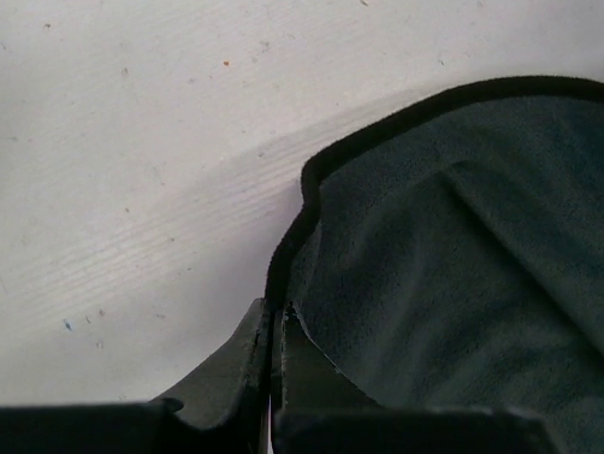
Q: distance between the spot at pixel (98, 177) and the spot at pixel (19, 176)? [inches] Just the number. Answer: 1.6
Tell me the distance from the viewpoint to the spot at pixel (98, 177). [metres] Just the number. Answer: 0.244
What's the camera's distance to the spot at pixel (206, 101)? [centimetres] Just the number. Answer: 24.8
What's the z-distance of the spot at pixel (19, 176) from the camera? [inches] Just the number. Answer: 9.5
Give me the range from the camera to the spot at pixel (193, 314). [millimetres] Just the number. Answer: 247
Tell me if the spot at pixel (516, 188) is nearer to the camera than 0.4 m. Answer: yep
